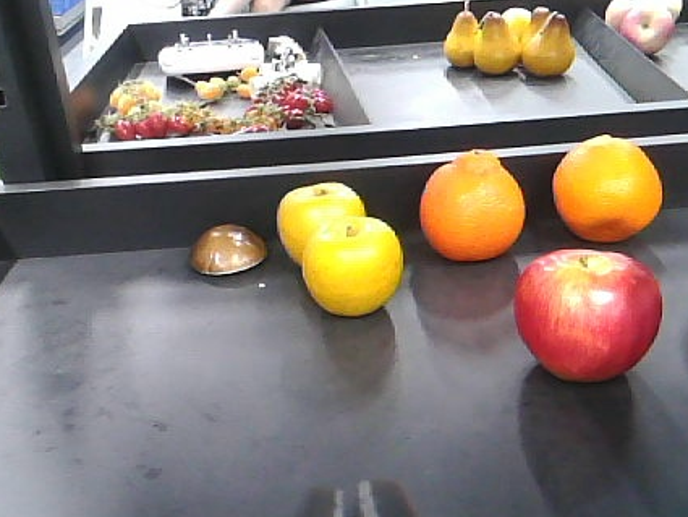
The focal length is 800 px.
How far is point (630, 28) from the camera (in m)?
1.27
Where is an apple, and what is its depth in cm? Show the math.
Pixel: (586, 305)
Opposite edges: (515, 315), (661, 315)
Apparent size = 661 - 515 = 146 px
Real size: about 9.4 cm
Depth = focal length * real size / apparent size = 800 * 9.4 / 146 = 51.5 cm
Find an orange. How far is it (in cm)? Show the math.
Pixel: (471, 203)
Opposite edges: (424, 232), (519, 185)
Apparent size = sqrt((519 - 424)^2 + (232 - 185)^2) = 106 px
Real size: about 9.2 cm
Depth = focal length * real size / apparent size = 800 * 9.2 / 106 = 69.4 cm
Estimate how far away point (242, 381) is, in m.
0.58
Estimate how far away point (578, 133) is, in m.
0.86
